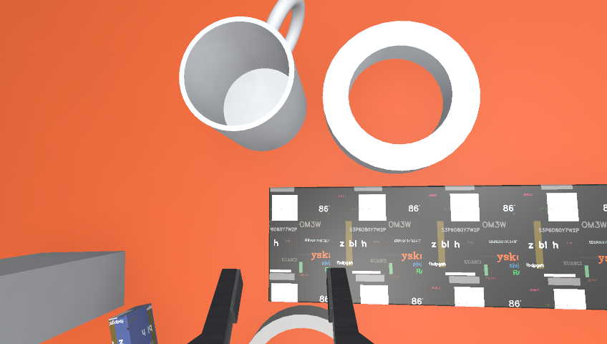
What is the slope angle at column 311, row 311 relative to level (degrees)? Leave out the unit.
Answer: 90
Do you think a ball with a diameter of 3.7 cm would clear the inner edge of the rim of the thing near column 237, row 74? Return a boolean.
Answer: True
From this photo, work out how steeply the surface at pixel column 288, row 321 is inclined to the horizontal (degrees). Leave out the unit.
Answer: 0
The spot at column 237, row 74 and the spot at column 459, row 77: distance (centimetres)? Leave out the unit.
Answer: 17.4
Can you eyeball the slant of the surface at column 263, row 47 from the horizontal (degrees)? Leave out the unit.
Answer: 90
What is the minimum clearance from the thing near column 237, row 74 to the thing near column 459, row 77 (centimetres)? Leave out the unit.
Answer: 1.5
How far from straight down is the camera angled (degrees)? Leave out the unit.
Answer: 8
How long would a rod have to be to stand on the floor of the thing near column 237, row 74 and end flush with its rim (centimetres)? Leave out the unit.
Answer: 7.5
